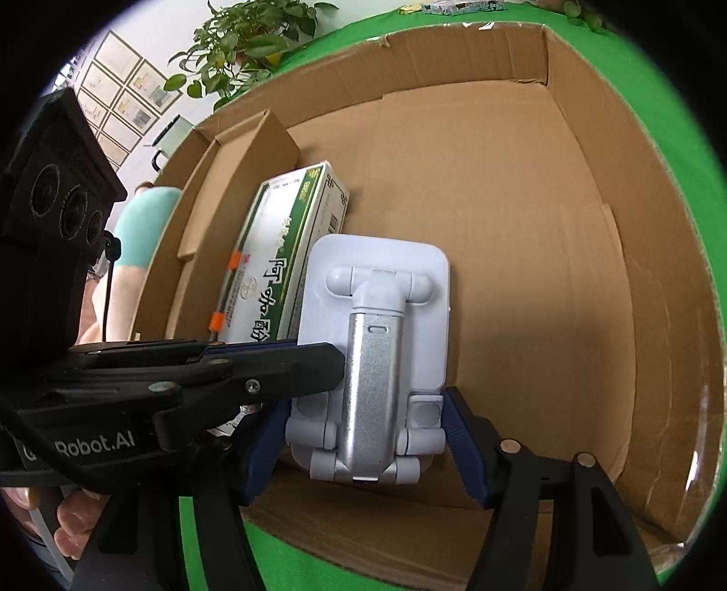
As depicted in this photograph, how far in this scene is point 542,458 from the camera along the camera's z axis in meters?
0.068

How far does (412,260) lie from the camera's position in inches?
4.90

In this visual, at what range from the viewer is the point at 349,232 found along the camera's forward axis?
0.181 metres

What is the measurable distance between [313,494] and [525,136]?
267 mm

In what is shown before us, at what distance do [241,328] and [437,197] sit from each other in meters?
0.143

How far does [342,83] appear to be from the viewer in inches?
8.40

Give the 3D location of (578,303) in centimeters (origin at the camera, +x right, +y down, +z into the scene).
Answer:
(10.9, -0.5, 11.2)

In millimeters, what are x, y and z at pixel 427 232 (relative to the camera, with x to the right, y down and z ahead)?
(37, -47, 158)

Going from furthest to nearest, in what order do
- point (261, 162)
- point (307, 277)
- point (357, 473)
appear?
point (261, 162) → point (307, 277) → point (357, 473)

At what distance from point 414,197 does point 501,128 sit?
3.87 inches

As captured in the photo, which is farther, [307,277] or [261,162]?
[261,162]

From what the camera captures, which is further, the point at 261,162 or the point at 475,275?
the point at 261,162

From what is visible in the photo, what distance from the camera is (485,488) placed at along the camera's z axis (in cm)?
6.2

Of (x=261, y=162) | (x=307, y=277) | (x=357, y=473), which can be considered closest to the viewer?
(x=357, y=473)

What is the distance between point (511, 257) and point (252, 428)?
0.478ft

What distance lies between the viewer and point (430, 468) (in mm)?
120

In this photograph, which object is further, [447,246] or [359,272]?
[447,246]

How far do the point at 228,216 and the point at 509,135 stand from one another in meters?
0.213

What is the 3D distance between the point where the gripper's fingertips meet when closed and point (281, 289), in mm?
67

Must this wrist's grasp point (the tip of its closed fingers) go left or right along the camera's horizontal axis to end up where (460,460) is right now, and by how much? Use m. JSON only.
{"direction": "right", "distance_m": 0.033}

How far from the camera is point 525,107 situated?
0.516 ft

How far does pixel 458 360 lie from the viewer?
0.129 meters

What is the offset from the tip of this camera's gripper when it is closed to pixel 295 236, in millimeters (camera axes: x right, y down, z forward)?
(-41, -79, 20)

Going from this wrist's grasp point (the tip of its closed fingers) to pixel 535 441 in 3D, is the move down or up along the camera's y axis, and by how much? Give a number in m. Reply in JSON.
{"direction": "down", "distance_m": 0.024}

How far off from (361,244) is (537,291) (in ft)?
0.302

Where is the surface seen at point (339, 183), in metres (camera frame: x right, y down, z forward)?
(-0.018, -0.088, 0.175)

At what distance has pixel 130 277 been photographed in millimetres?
170
